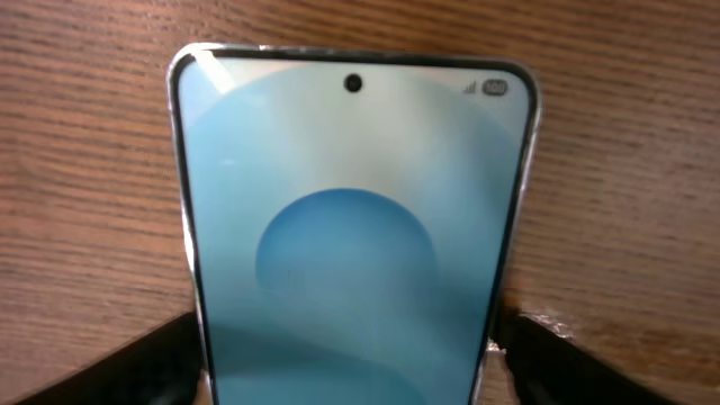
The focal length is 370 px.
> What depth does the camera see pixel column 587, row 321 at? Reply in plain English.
From where the picture was taken, pixel column 587, row 321 is about 3.8 inches away.
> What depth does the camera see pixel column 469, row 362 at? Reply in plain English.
From where the picture was taken, pixel column 469, row 362 is about 3.6 inches away.
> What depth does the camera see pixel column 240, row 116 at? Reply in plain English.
From where the picture was taken, pixel column 240, row 116 is about 2.7 inches away.
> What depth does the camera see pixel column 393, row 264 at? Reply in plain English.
From where the picture was taken, pixel column 393, row 264 is about 3.1 inches away.
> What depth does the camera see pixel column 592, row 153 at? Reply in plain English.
From where the picture was taken, pixel column 592, row 153 is about 3.2 inches away.
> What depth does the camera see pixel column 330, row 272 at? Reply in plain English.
From where the picture was taken, pixel column 330, row 272 is about 3.1 inches away.
